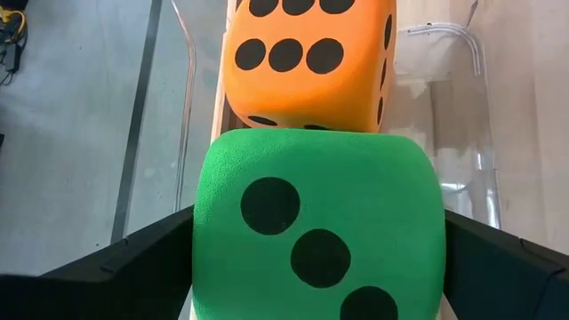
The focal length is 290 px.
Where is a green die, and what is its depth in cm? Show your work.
Location: (318, 216)
Opposite edges: (194, 224), (444, 224)
Apparent size = 444 - 194 = 250 px
Actual size: about 7.5 cm
Distance = focal length * actual size / apparent size = 290 * 7.5 / 250 = 8.7 cm
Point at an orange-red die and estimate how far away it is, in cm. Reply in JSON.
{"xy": [311, 47], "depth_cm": 12.9}
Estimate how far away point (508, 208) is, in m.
0.162
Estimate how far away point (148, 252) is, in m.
0.068
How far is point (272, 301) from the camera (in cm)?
8.5
